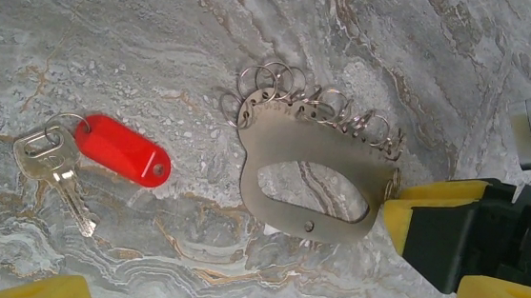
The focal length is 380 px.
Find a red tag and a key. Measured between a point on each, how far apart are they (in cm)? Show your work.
Red tag: pixel (111, 144), depth ~ 17.6 cm
Key: pixel (51, 163), depth ~ 16.7 cm
Offset across the image ~ 2.5 cm
Depth offset = 17.6 - 16.7 = 0.9 cm
Distance = sqrt(offset across the image**2 + depth offset**2) = sqrt(2.5**2 + 0.9**2) = 2.7 cm
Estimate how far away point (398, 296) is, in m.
0.312
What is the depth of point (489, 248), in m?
0.218
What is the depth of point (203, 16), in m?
0.204
